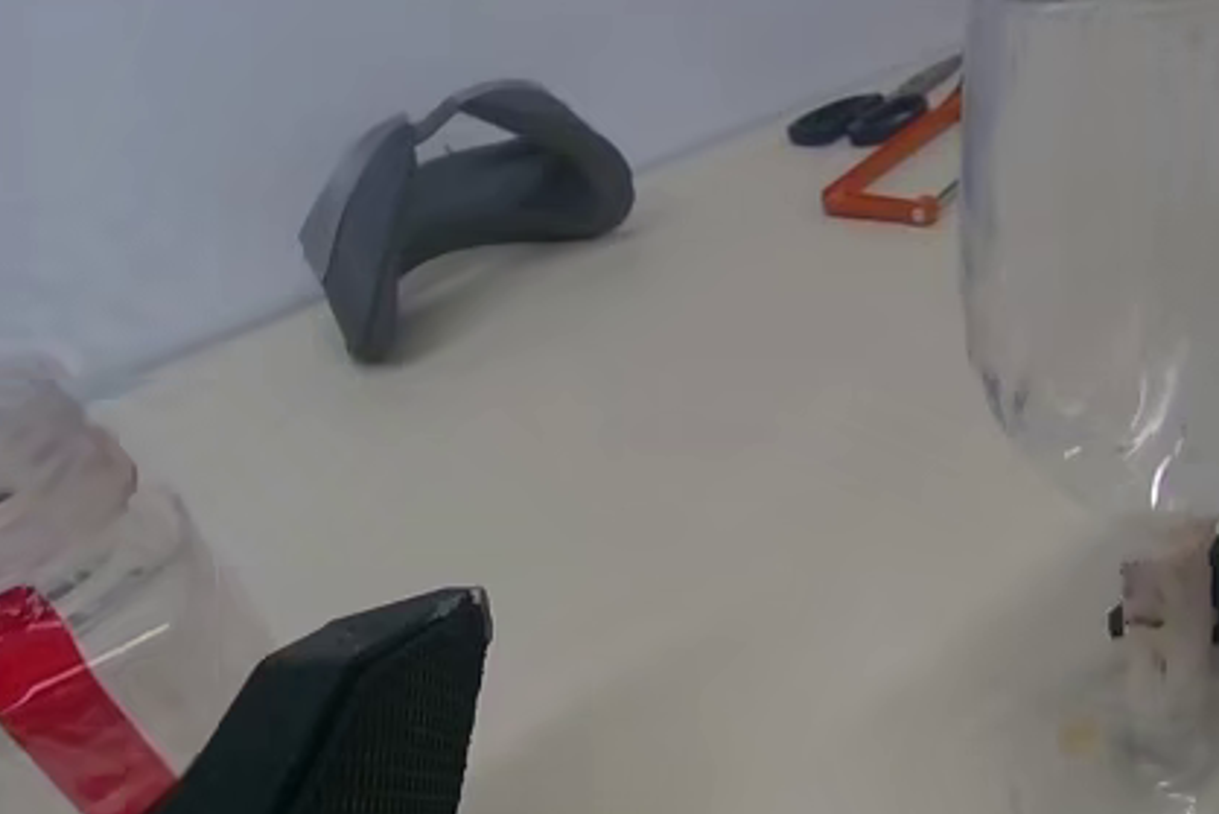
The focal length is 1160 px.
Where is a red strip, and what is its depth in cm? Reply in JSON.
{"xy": [36, 681], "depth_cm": 13.8}
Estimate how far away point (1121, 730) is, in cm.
27.2
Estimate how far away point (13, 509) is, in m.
0.14
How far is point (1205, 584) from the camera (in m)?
0.22
